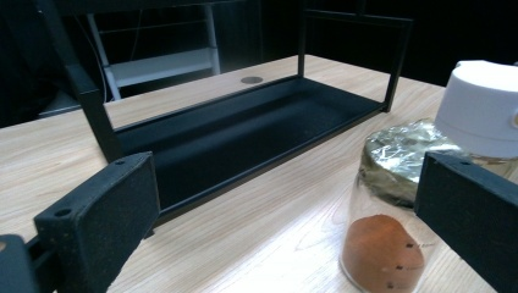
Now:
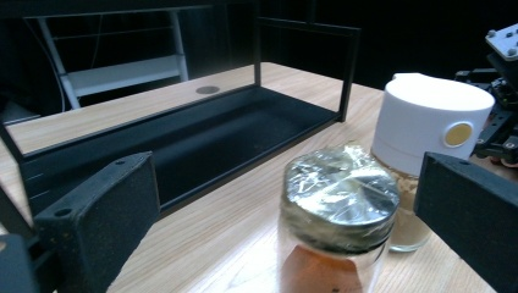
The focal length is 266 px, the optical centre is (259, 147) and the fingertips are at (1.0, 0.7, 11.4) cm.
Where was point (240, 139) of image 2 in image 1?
[289, 125]
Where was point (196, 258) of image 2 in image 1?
[263, 225]
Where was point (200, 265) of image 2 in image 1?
[268, 231]
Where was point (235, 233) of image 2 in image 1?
[295, 206]
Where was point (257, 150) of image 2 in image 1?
[307, 136]
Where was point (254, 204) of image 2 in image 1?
[310, 182]
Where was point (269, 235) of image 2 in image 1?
[327, 209]
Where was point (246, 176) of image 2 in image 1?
[299, 158]
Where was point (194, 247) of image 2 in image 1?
[260, 216]
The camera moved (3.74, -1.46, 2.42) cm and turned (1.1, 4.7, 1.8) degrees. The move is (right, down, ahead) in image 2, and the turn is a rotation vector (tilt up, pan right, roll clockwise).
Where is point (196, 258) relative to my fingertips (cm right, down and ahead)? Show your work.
Same point in image 1: (263, 225)
Lens distortion: small
With the camera's turn undone = (263, 225) rotated by (-1.1, -4.7, -1.8) degrees = (244, 231)
Disparity in x = 244 - 196 = 48 px
Pixels from centre = 244 - 259 = -15 px
Depth = (focal length * move right - pixels from centre * move ahead) / disparity = (266 * 3.74 - (-15) * 2.42) / 48 = (994.84 - (-36.3)) / 48 = 1031.14 / 48 = 21.5 cm
Right of the camera = (x - centre x) * depth / focal length = (196 - 259) * 21.5 / 266 = -5.1 cm
Down from the camera = (y - centre y) * depth / focal length = (258 - 147) * 21.5 / 266 = 9.0 cm
From the fingertips = (right, down, depth) - fingertips = (-5.1, 9.0, 21.5) - (1.0, 0.7, 11.4) = (-6.1, 8.3, 10.1) cm
Is that point where the fingertips would close? no
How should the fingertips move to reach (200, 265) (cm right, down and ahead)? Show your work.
Same point in image 1: (268, 231)
Lens distortion: small
With the camera's turn undone = (268, 231) rotated by (-1.1, -4.7, -1.8) degrees = (249, 237)
Disparity in x = 249 - 200 = 49 px
Pixels from centre = 249 - 259 = -10 px
Depth = (focal length * move right - pixels from centre * move ahead) / disparity = (266 * 3.74 - (-10) * 2.42) / 49 = (994.84 - (-24.2)) / 49 = 1019.04 / 49 = 20.8 cm
Right of the camera = (x - centre x) * depth / focal length = (200 - 259) * 20.8 / 266 = -4.6 cm
Down from the camera = (y - centre y) * depth / focal length = (265 - 147) * 20.8 / 266 = 9.2 cm
From the fingertips = (right, down, depth) - fingertips = (-4.6, 9.2, 20.8) - (1.0, 0.7, 11.4) = (-5.6, 8.5, 9.4) cm
Is that point where the fingertips would close? no
